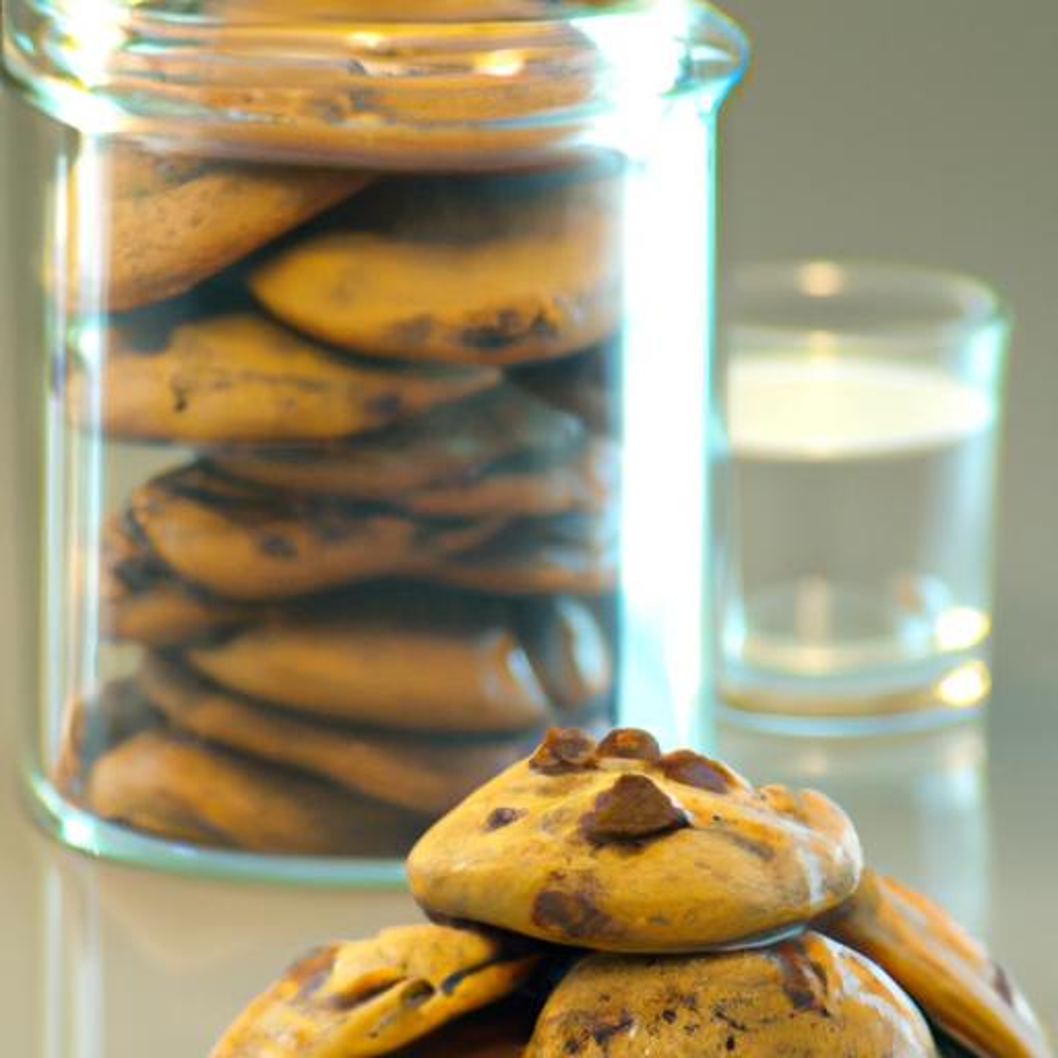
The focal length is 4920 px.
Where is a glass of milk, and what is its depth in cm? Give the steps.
Position in the image: (856, 492)
Edges: (844, 732), (864, 261)
Apparent size = sqrt((864 - 844)^2 + (732 - 261)^2) = 471 px
Physical size: about 9.9 cm
Distance from the camera = focal length * physical size / apparent size = 4920 * 9.9 / 471 = 103.4 cm
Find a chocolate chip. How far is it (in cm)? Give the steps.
Position in the image: (633, 813)
Edges: (581, 823), (678, 806)
Apparent size = sqrt((678 - 581)^2 + (823 - 806)^2) = 98 px
Physical size: about 1.5 cm
Distance from the camera = focal length * physical size / apparent size = 4920 * 1.5 / 98 = 75.3 cm
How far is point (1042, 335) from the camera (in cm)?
125.1
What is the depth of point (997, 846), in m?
0.953
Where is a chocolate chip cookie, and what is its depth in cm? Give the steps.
Position in the image: (639, 833)
Edges: (416, 846), (858, 858)
Apparent size = sqrt((858 - 416)^2 + (858 - 846)^2) = 442 px
Physical size: about 6.6 cm
Distance from the camera = focal length * physical size / apparent size = 4920 * 6.6 / 442 = 73.5 cm
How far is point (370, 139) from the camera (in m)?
0.883
